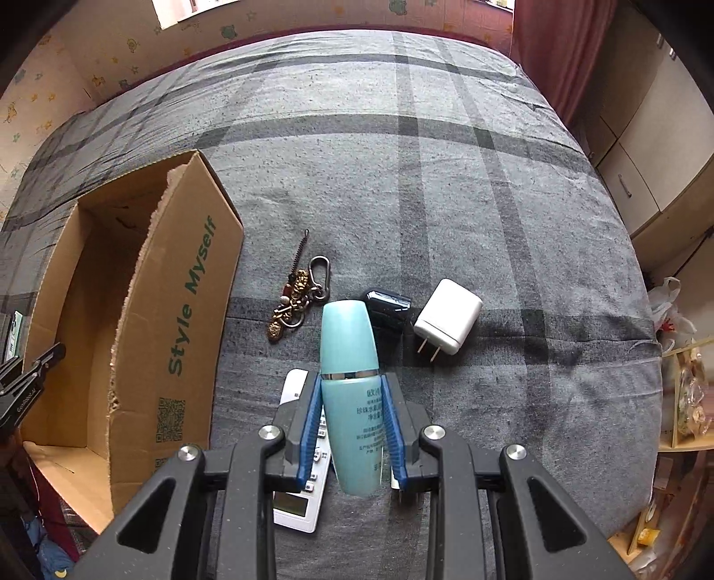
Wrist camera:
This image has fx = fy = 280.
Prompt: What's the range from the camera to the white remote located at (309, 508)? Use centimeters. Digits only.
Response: 17.2

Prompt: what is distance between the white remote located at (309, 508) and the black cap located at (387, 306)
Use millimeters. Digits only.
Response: 172

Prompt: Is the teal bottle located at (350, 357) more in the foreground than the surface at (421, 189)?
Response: yep

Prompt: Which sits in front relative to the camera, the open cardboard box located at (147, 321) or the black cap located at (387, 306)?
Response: open cardboard box

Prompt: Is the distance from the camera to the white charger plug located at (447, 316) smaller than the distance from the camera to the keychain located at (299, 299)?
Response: yep

